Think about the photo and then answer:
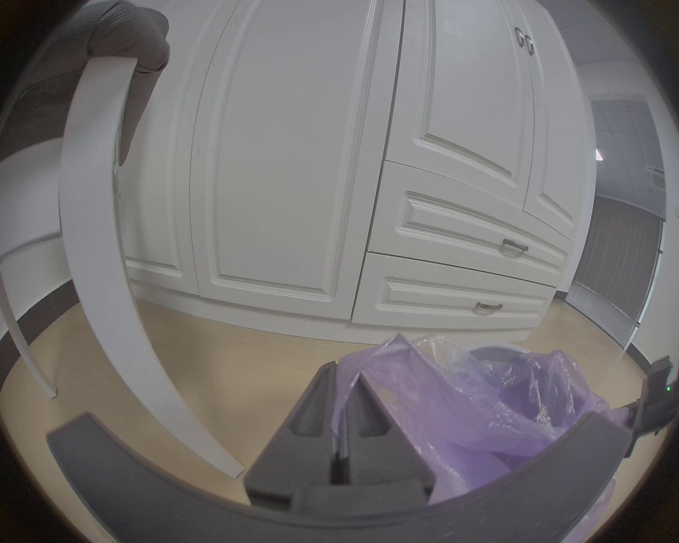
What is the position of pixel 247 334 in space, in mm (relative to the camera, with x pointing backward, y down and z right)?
(-442, 167, -245)

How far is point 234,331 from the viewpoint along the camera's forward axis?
0.441 metres

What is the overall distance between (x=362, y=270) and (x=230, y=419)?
389 mm

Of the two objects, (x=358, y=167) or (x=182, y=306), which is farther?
(x=182, y=306)

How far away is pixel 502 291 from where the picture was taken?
0.422 metres

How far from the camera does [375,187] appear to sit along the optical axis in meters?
0.324

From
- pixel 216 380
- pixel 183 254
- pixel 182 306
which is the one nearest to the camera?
pixel 216 380

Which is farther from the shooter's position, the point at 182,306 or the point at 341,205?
the point at 182,306

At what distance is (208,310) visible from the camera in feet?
1.437

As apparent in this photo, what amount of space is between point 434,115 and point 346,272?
375 millimetres

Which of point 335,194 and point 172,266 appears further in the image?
point 172,266

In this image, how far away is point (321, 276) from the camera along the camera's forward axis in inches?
15.57

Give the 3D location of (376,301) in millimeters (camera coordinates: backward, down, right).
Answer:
(-423, 70, 89)

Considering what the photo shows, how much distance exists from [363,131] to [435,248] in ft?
0.921

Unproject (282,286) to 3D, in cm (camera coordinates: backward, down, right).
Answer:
(-40.6, 3.4, -12.8)

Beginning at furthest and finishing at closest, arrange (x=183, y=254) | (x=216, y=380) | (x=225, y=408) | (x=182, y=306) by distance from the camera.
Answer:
(x=182, y=306), (x=183, y=254), (x=216, y=380), (x=225, y=408)

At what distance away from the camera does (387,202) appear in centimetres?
33.5

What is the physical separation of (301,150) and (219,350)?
47.3cm

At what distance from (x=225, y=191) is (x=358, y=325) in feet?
1.427

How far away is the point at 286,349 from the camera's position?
1.389 ft

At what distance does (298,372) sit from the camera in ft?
1.211

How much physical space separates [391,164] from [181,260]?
1.741 ft

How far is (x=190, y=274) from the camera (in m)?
0.388
